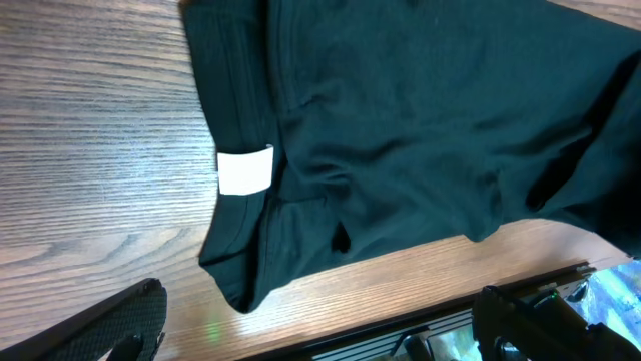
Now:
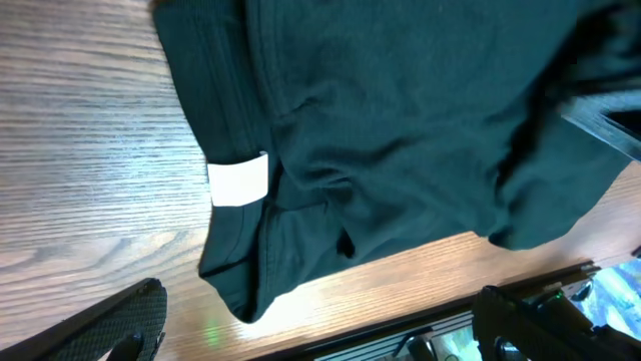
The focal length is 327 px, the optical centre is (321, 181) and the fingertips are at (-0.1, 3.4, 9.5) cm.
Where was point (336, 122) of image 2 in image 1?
[338, 120]
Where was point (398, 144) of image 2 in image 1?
[393, 145]
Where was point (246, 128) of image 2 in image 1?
[256, 122]
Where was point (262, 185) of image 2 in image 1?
[267, 176]
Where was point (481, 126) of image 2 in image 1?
[470, 133]
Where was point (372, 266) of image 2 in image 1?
[367, 264]
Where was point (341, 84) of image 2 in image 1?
[345, 84]
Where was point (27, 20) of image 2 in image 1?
[49, 35]
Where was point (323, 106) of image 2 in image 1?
[327, 104]
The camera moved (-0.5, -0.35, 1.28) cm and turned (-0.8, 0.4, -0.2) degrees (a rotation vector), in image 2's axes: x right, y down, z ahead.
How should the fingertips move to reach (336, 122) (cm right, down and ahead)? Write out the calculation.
In image 1: (338, 120)
Lens distortion: small
Without the rotation = (338, 120) rotated by (0.8, -0.4, 0.2) degrees = (336, 115)
Disparity in y = 115 - 122 = -7 px, too small to triangulate
Depth by eye: about 17.9 cm
Right of the camera = (x - centre x) * depth / focal length = (336 - 321) * 17.9 / 327 = 0.8 cm
Down from the camera = (y - centre y) * depth / focal length = (122 - 181) * 17.9 / 327 = -3.2 cm
Offset = (right, down, depth) - fingertips = (0.8, -3.2, 17.9) - (-0.1, 3.4, 9.5) = (0.9, -6.6, 8.4) cm
Between the fingers? no
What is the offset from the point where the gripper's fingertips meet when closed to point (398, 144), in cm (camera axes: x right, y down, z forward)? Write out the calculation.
In image 1: (393, 145)
Lens distortion: small
Without the rotation = (393, 145) rotated by (0.8, -0.4, 0.2) degrees = (391, 141)
Disparity in x = 391 - 398 = -7 px, too small to triangulate
Depth by eye: about 20.4 cm
Right of the camera = (x - centre x) * depth / focal length = (398 - 321) * 20.4 / 327 = 4.8 cm
Down from the camera = (y - centre y) * depth / focal length = (144 - 181) * 20.4 / 327 = -2.3 cm
Offset = (right, down, depth) - fingertips = (4.8, -2.3, 20.4) - (-0.1, 3.4, 9.5) = (4.9, -5.7, 10.9) cm
Between the fingers? no
